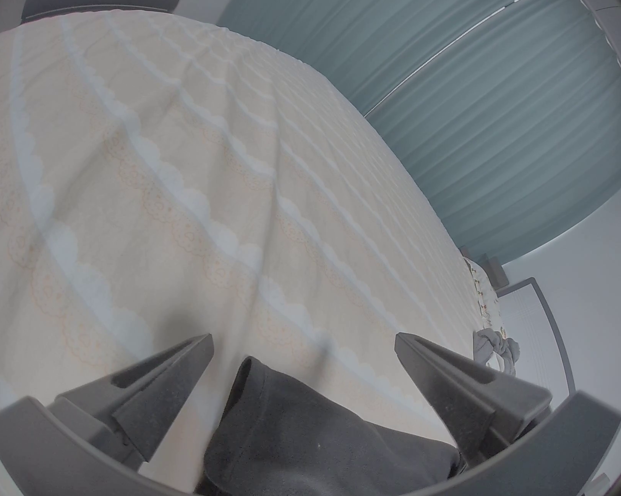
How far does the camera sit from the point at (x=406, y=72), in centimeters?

Approx. 96.0 cm.

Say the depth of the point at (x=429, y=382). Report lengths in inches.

Approx. 2.6 in.

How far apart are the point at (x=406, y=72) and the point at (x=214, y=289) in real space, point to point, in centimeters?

Approx. 162.2 cm.

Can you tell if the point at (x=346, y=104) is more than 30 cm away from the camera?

Yes.

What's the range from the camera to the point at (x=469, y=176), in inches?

Approx. 46.5 in.

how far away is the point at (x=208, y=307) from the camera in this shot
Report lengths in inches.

Approx. 3.8 in.

